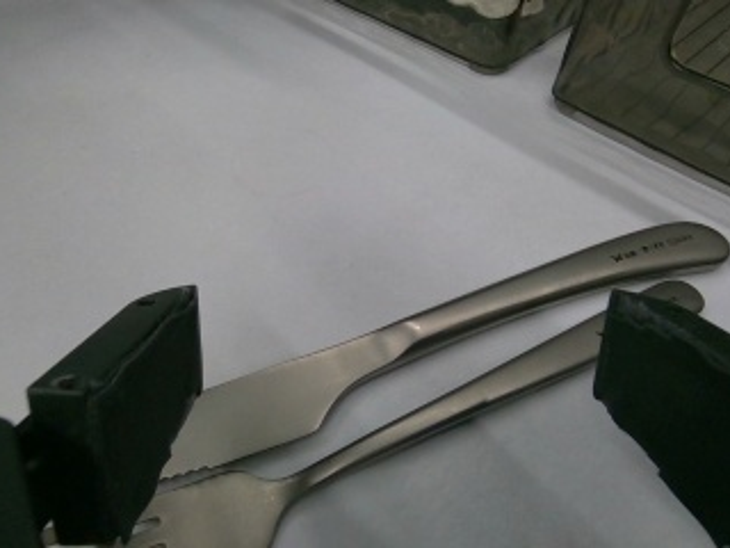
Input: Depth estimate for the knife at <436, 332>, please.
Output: The scene depth at the knife at <436, 332> is 14 cm.
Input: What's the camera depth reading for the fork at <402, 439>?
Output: Seen from the camera, the fork at <402, 439> lies at a depth of 12 cm.
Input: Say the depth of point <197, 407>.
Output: Seen from the camera, point <197, 407> lies at a depth of 13 cm.
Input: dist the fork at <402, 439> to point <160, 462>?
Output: The distance of the fork at <402, 439> from point <160, 462> is about 6 cm.
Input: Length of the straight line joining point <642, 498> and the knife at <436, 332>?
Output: Point <642, 498> and the knife at <436, 332> sit about 6 cm from each other.
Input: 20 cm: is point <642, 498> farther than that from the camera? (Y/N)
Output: N
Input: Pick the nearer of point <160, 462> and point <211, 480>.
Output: Of point <160, 462> and point <211, 480>, the camera is closer to point <160, 462>.
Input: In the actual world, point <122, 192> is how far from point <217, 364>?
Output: Measured in 3D, the distance from point <122, 192> to point <217, 364> is 8 cm.
